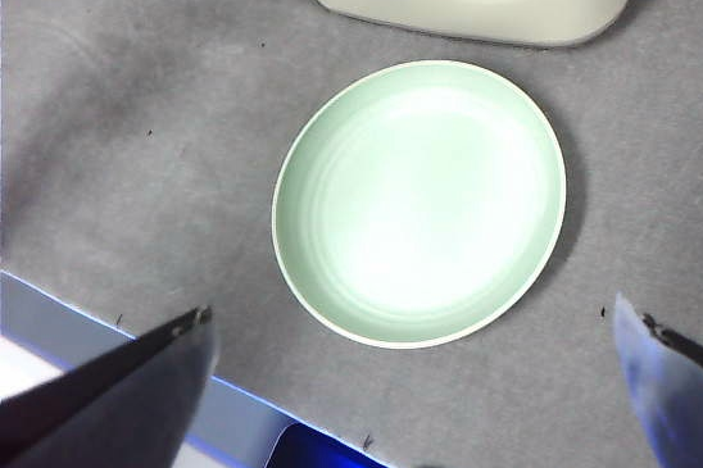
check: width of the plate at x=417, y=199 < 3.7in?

no

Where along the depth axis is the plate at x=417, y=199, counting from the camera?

about 39.7cm

